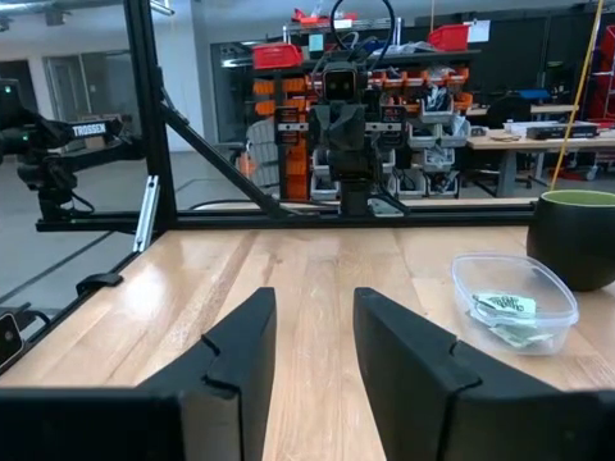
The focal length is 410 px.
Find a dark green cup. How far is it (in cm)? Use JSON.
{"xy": [582, 228], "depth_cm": 44.8}
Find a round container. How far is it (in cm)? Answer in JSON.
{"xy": [505, 282], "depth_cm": 50.4}
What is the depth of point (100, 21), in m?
4.374
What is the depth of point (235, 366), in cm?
6.4
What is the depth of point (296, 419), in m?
0.321
